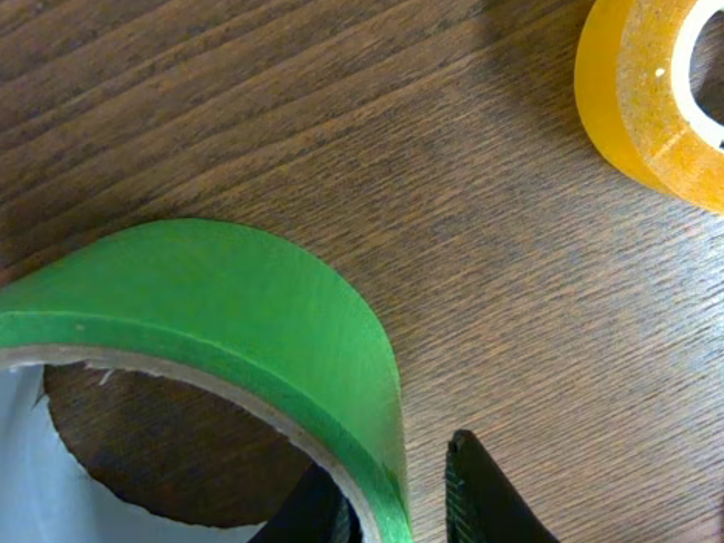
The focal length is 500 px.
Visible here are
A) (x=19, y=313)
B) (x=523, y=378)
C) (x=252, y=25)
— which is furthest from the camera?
(x=523, y=378)

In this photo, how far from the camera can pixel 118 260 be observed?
0.279ft

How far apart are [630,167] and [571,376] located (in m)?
0.053

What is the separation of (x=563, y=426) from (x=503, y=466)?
19 mm

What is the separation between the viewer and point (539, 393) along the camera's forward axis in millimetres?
120

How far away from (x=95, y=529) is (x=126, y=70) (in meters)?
0.104

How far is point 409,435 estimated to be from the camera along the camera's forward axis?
12.5cm

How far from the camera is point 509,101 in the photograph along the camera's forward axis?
9.9cm

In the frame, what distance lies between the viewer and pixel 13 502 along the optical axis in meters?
0.111

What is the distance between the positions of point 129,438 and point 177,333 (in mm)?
80

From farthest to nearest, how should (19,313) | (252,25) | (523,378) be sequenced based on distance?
(523,378)
(252,25)
(19,313)

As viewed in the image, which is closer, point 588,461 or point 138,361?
point 138,361

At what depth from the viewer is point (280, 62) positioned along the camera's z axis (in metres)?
0.099

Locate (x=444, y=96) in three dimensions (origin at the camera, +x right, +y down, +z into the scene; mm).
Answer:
(17, -35, 100)

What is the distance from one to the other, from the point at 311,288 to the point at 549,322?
5.7cm

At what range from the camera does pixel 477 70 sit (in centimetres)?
9.8

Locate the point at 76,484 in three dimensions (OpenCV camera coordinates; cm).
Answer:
(-6.8, 5.1, 12.7)

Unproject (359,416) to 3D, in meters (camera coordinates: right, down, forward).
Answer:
(0.000, 0.021, 0.074)

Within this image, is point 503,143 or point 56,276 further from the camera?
point 503,143

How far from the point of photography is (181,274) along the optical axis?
80 mm

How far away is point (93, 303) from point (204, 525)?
94 mm

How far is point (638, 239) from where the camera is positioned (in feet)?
0.351

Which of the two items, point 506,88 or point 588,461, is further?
point 588,461
